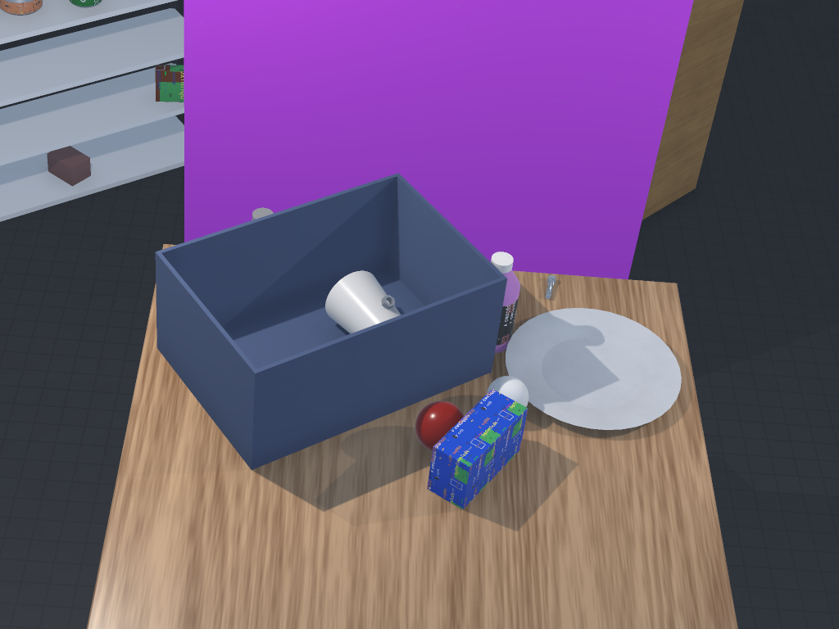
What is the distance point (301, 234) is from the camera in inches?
87.56

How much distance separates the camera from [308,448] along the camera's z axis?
2.09 meters

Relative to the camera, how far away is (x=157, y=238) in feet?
11.07

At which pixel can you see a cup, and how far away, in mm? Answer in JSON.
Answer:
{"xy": [358, 302], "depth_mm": 2199}

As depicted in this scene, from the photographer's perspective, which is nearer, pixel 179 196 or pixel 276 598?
pixel 276 598

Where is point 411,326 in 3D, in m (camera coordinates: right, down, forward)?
(-0.010, 0.015, 2.062)

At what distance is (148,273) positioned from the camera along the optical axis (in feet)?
10.78

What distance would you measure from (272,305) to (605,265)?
787 millimetres

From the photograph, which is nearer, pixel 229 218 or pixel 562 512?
pixel 562 512

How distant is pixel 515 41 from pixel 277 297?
0.60 m

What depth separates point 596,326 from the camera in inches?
90.87

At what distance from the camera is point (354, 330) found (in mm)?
2203

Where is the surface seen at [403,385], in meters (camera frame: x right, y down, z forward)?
(-0.021, 0.094, 2.130)

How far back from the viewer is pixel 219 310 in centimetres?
222.3

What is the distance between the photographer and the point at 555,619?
6.291ft

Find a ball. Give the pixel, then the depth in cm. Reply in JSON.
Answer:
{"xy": [436, 422], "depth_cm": 206.3}

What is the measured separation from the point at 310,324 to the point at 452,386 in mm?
225

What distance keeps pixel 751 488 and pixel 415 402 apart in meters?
1.05

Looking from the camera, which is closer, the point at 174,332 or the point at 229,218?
the point at 174,332
